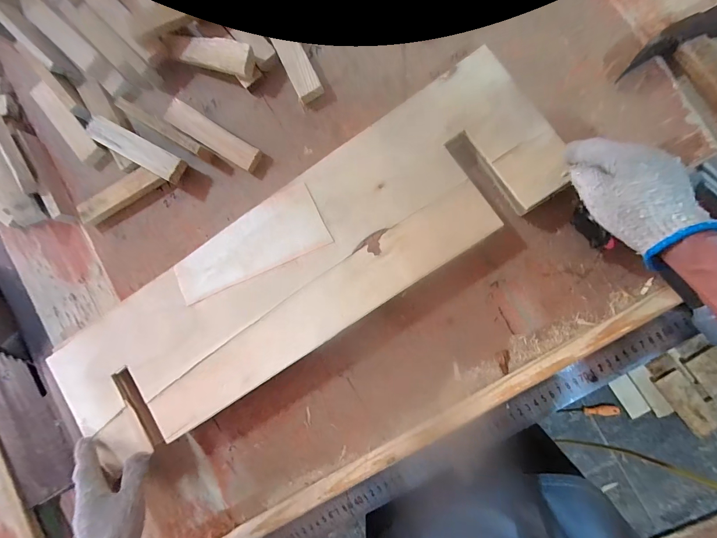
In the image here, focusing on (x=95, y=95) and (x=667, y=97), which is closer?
(x=667, y=97)

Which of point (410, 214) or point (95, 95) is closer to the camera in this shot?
point (410, 214)

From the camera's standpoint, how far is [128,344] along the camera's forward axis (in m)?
0.47

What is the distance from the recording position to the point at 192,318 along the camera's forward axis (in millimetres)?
462

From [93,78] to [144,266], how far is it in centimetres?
29.8

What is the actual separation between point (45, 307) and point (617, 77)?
895 mm

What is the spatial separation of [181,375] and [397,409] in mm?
297

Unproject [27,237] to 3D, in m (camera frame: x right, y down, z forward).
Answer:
(-0.537, -0.051, 0.547)

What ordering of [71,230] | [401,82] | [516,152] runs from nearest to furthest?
[516,152] < [401,82] < [71,230]

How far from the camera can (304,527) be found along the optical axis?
1.372ft

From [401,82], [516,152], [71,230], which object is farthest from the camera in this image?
[71,230]

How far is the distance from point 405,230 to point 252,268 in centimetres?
21.0

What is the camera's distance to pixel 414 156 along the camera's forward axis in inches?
16.66

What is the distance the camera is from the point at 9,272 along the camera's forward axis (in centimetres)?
56.5

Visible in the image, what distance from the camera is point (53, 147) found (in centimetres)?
52.4

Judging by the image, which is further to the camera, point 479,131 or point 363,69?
point 363,69

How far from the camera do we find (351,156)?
1.422ft

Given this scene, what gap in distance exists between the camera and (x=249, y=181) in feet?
1.62

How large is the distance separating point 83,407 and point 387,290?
47.0 cm

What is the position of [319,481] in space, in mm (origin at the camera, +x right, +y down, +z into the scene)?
(-53, 292, 463)

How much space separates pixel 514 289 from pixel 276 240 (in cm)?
31.8

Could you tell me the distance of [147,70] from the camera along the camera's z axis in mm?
480

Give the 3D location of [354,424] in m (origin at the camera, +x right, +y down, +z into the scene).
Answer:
(-0.006, 0.216, 0.468)
